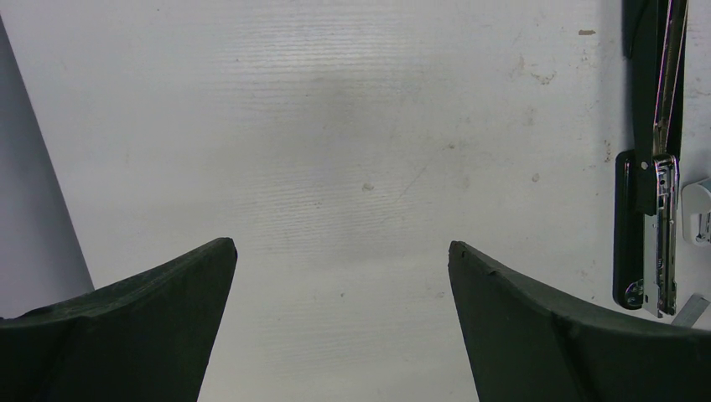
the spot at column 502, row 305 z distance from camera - 0.094 metres
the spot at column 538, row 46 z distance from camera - 0.260 metres
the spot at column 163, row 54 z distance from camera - 0.244 metres
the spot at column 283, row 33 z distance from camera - 0.245 metres
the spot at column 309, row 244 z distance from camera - 0.297 metres
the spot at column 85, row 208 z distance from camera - 0.274 metres
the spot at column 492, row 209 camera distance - 0.299 metres
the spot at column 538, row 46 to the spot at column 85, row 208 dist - 0.359 metres
